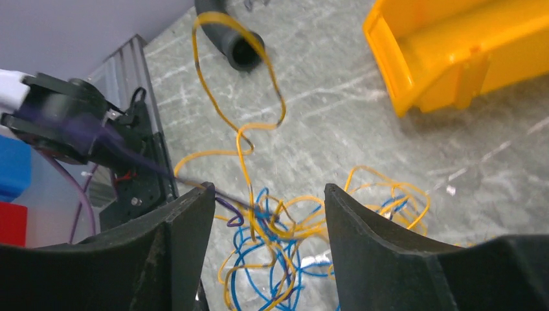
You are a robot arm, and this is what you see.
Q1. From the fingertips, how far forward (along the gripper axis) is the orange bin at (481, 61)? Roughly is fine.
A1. 4 inches

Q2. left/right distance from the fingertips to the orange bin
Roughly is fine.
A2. right: 6 inches

